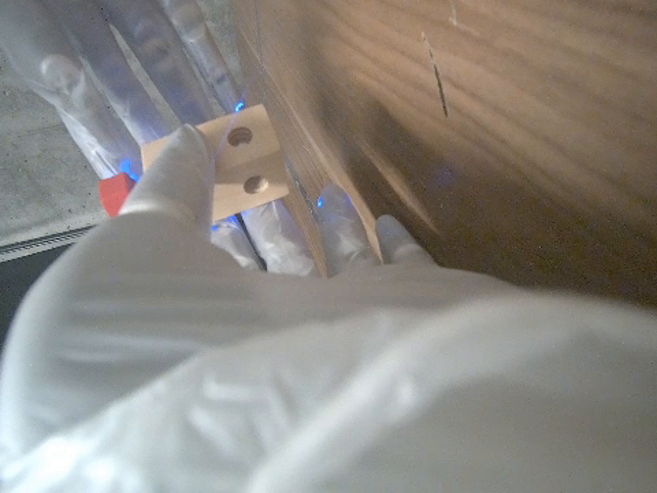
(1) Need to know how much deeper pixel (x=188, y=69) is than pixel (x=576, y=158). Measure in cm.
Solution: 7.9 cm.
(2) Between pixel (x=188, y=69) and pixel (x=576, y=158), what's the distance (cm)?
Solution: 19.2 cm.
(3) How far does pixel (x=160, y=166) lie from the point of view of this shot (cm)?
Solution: 9.0 cm.
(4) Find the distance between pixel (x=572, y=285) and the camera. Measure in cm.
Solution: 11.0 cm.
